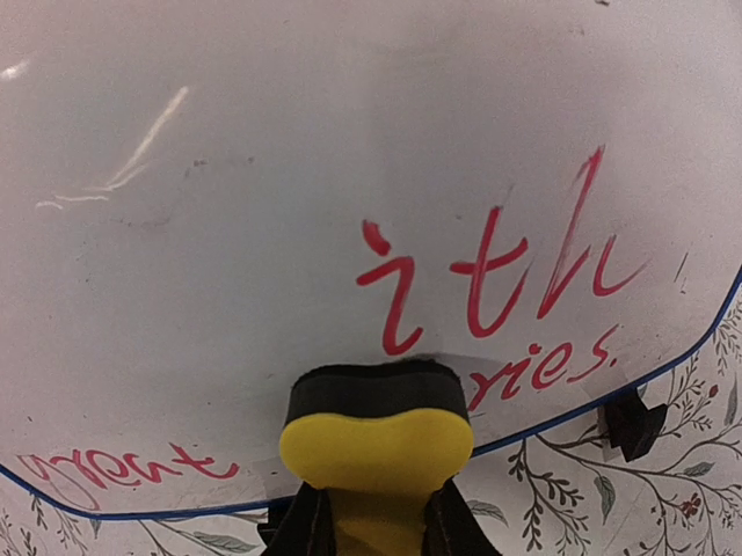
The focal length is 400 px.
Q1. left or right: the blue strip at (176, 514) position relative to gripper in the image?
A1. left

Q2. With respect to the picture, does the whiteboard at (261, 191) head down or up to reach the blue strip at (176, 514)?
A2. down

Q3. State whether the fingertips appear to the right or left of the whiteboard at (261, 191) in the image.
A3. right

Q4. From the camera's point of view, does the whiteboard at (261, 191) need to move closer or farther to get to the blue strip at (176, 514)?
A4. farther

